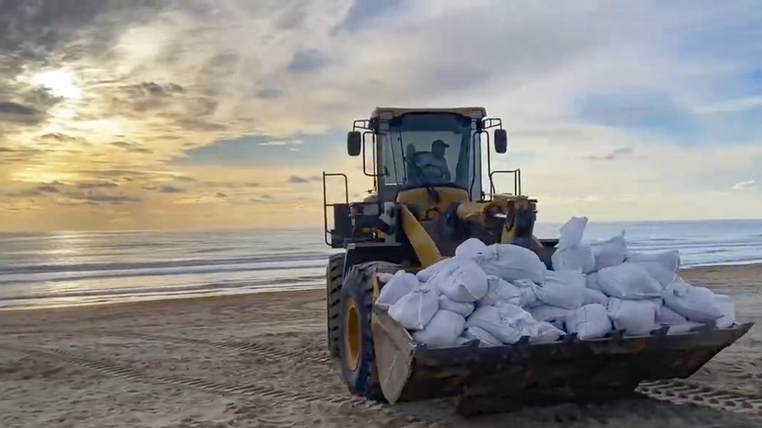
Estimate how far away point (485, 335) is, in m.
5.207
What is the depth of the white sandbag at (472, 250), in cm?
584.8
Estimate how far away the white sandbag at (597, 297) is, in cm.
566.0
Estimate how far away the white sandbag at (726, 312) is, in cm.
571.1
